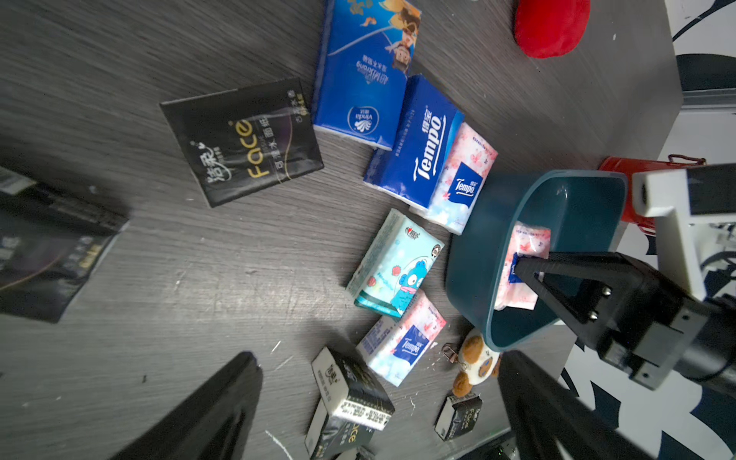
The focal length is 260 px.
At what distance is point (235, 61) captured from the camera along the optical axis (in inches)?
5.22

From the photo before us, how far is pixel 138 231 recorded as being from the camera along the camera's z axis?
0.429 ft

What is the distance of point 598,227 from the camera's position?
32.5 centimetres

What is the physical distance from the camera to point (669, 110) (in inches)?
19.84

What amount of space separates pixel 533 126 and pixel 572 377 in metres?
0.660

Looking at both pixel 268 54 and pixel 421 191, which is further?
pixel 421 191

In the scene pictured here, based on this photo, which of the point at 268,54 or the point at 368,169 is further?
the point at 368,169

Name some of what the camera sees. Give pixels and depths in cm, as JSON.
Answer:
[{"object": "pink flowered pocket tissue pack", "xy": [527, 242], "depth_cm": 22.1}]

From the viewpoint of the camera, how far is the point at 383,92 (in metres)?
0.147

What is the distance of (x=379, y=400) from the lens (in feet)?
0.664

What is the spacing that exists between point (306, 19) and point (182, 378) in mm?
216

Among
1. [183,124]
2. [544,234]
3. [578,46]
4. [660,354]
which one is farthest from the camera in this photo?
[578,46]

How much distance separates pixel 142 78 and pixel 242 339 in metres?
0.149

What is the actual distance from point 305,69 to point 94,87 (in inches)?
3.71

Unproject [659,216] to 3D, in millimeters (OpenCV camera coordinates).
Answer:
(211, -4, 189)

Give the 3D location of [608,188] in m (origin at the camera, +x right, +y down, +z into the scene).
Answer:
(0.278, -0.038, 0.304)

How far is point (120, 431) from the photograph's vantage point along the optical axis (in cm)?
15.2

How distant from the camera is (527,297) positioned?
0.234m
